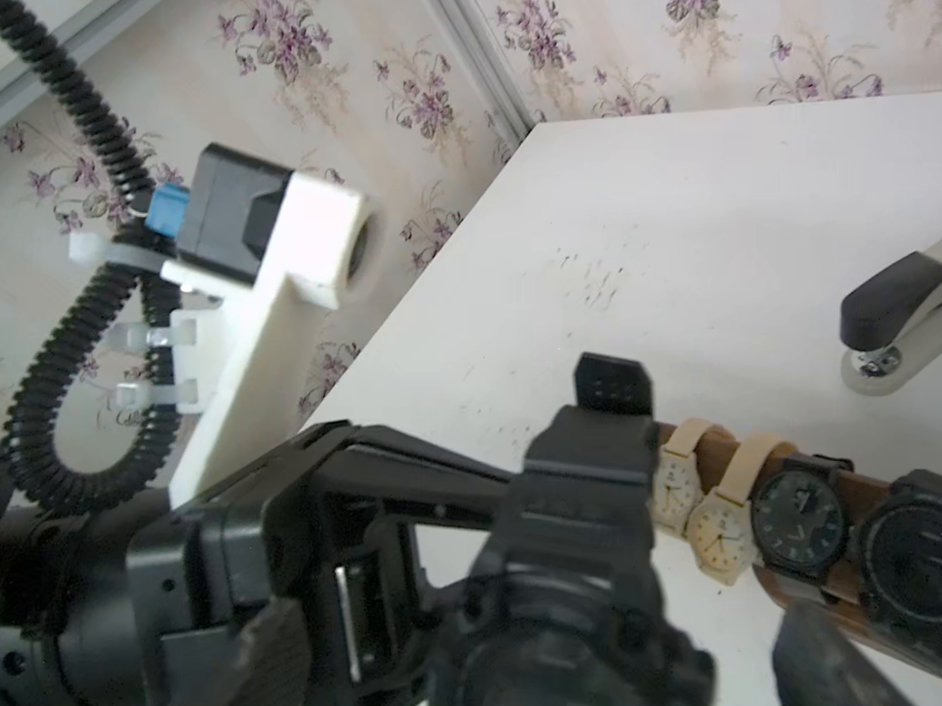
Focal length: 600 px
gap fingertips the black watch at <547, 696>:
1.5cm
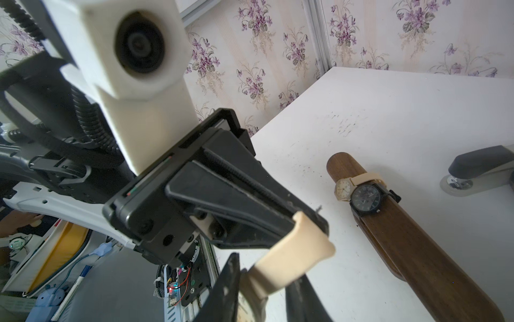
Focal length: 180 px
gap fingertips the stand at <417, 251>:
21.6cm
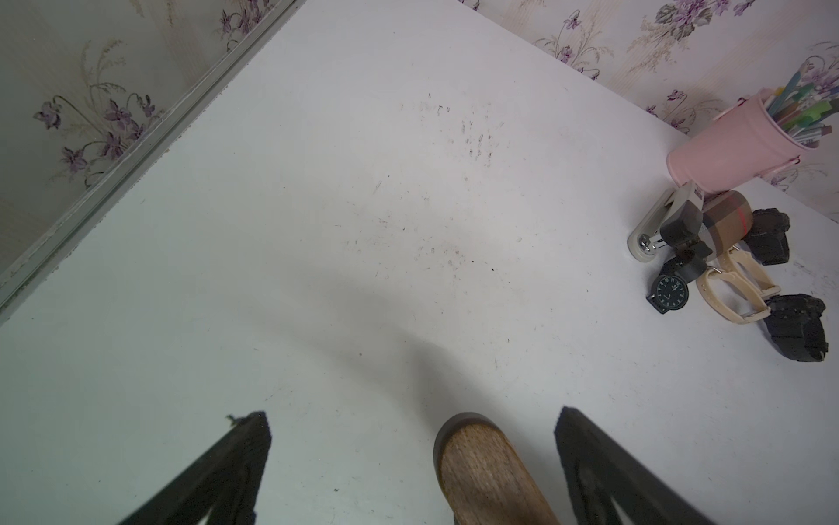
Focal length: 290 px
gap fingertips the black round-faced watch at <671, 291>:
40.5cm
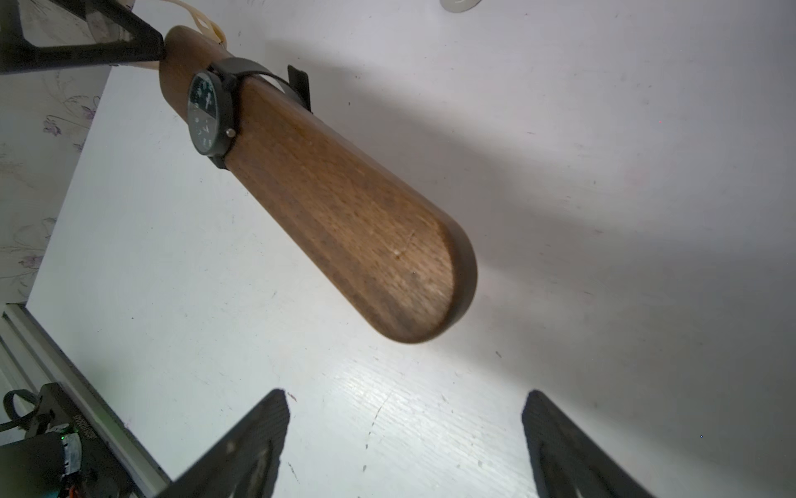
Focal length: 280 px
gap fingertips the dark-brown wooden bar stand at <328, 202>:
7.7cm
